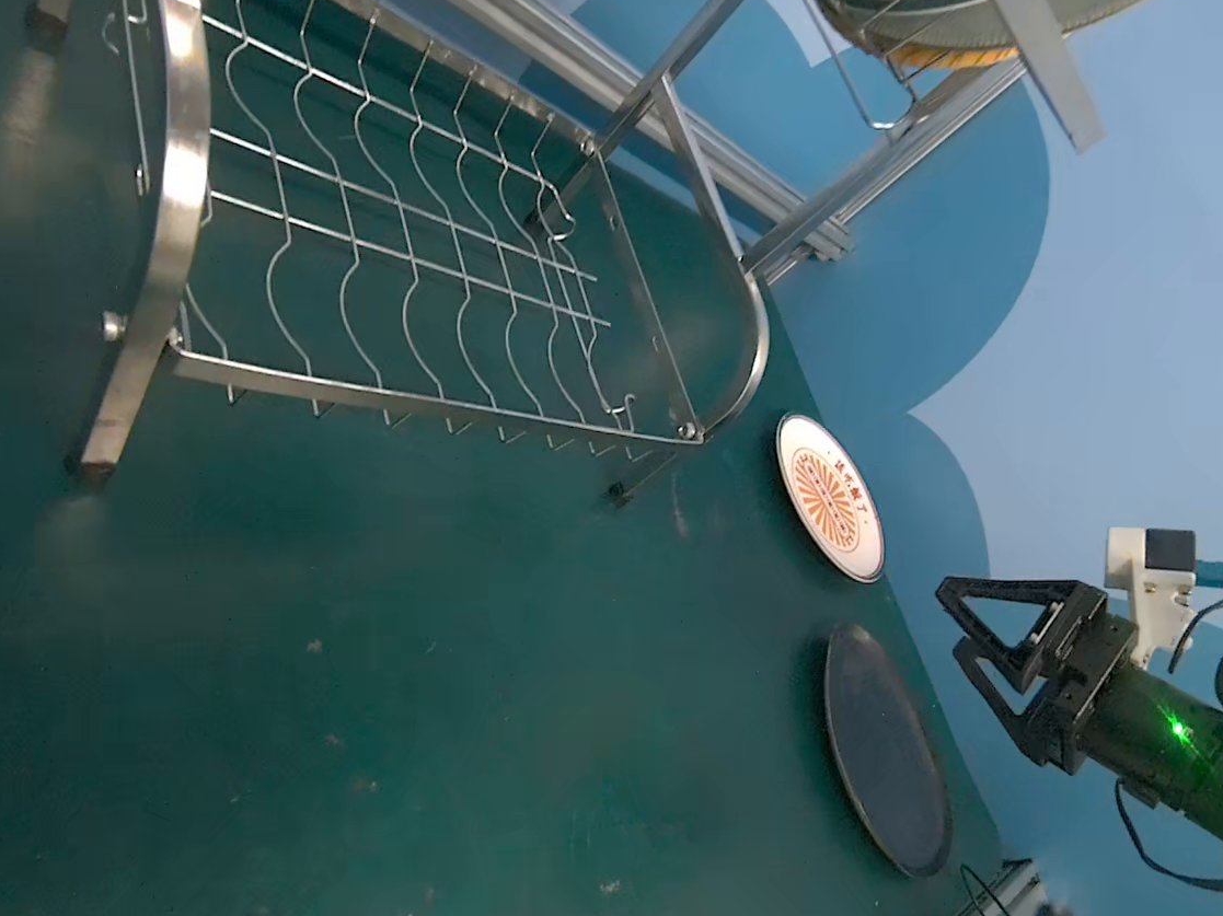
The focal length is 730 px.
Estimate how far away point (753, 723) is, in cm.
51.1
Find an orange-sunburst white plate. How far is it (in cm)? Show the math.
Location: (828, 490)
Opposite edges: (789, 415), (872, 580)
Span in the image = sqrt((872 - 789)^2 + (580 - 415)^2) = 185 px
True span: about 17.2 cm
Distance from the camera = focal length * true span / span in the image = 730 * 17.2 / 185 = 67.9 cm
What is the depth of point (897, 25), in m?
0.298
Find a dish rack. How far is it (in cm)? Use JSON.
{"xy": [412, 280], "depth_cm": 44.1}
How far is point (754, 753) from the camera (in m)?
0.502
